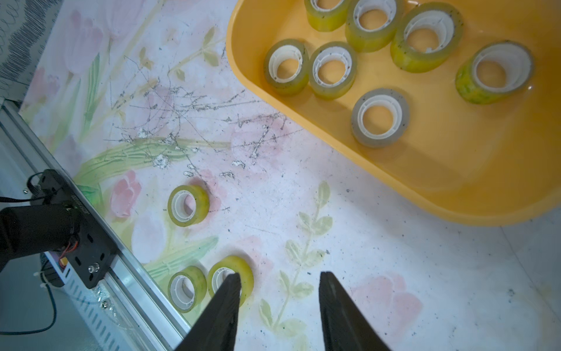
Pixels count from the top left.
**side-to-side offset of the tape roll located at <435, 16> from fingertips
Use centimetres.**
Right: 13.3 centimetres

**Forward distance along the tool axis, fingertips to the tape roll located at <435, 16>? Use centimetres.**
14.3 centimetres

